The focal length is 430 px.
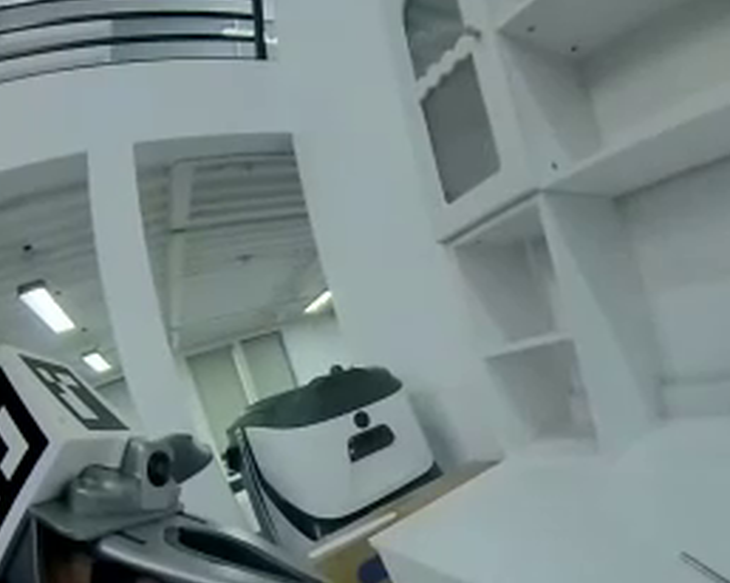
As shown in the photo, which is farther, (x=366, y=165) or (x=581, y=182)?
(x=366, y=165)

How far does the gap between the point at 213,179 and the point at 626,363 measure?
279.9cm

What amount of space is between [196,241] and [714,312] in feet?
12.290

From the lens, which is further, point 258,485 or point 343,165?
point 343,165

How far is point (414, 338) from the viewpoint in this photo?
1643 millimetres

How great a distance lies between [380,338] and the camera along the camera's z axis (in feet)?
6.203

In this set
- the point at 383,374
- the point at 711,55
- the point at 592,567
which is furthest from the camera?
the point at 383,374

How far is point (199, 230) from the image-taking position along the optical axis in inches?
141.80

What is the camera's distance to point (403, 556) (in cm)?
60.8

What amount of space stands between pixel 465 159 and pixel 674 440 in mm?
680

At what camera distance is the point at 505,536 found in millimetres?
521

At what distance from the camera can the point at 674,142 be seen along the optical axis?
0.526m

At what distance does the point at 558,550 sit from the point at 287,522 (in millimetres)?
1072

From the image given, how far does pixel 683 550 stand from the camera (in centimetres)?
30.1

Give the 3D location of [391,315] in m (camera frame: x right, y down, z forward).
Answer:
(0.102, 0.093, 1.765)

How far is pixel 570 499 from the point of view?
0.545m

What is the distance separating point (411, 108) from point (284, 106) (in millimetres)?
1696

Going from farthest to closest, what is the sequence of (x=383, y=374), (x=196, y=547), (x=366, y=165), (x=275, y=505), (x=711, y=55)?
(x=366, y=165) > (x=383, y=374) > (x=275, y=505) > (x=711, y=55) > (x=196, y=547)

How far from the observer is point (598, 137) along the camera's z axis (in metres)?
0.815

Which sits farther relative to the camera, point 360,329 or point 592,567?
point 360,329

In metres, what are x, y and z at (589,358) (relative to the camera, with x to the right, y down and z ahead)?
(0.374, 0.104, 0.658)

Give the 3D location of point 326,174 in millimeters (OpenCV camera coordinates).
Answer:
(-186, -531, 2131)

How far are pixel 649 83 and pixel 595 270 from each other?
0.399m
